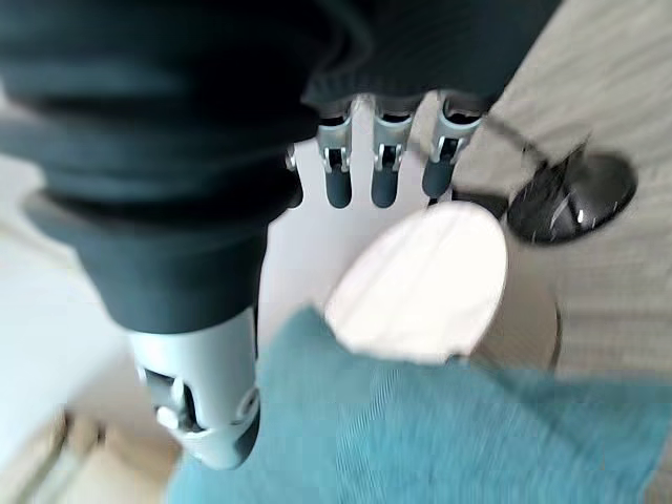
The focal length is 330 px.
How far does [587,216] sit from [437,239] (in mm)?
387

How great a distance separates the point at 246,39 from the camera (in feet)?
0.147

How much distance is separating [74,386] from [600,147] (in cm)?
148.4

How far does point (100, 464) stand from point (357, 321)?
2.061ft

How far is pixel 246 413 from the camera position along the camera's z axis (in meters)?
0.083

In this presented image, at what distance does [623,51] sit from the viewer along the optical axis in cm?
106.6

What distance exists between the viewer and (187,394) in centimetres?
7.1

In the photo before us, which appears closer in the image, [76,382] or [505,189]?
[76,382]

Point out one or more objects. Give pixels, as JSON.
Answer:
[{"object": "cushion", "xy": [441, 431]}]

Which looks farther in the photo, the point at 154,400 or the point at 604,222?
the point at 604,222

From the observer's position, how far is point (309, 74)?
0.057m

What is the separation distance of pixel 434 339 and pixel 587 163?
2.375 ft

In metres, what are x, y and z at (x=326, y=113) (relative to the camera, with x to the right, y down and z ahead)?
(0.002, -0.050, 0.107)

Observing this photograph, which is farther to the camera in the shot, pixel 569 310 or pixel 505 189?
pixel 505 189

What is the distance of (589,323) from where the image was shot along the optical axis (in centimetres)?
70.1

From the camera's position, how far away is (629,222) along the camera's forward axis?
2.492 ft

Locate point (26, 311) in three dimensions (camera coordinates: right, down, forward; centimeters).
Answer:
(-65.0, 9.6, 73.0)

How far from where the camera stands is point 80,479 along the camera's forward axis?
2.058 ft
